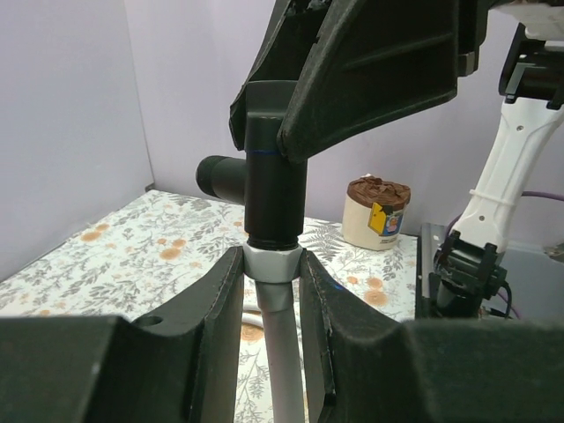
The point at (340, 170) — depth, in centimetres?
roughly 80.6 centimetres
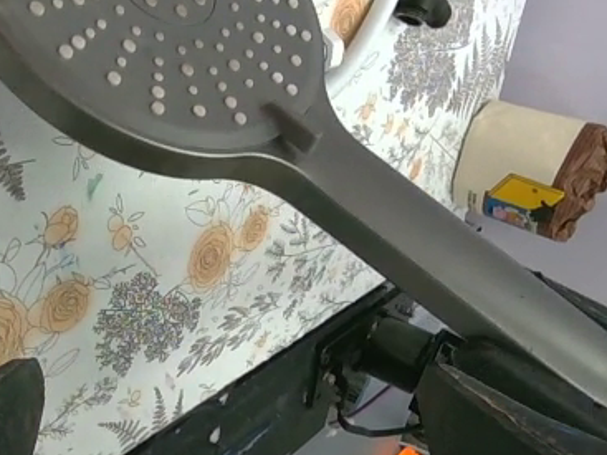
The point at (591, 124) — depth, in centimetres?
roughly 66.8 centimetres
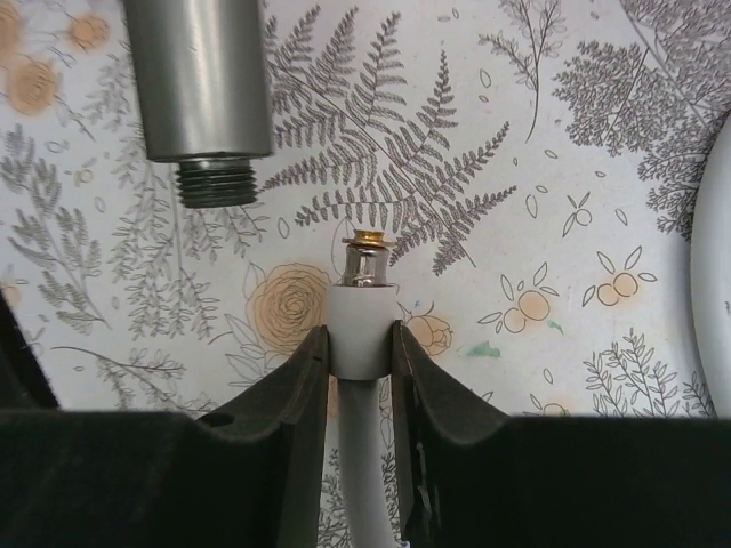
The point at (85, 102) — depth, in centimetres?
roughly 21.5 centimetres
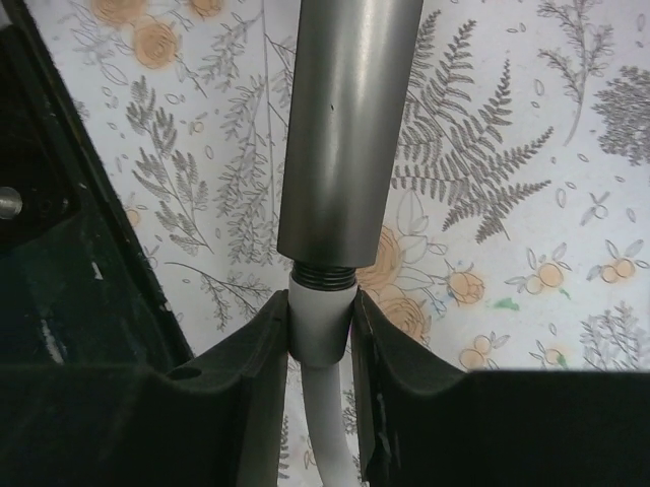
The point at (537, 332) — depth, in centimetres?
roughly 20.9 centimetres
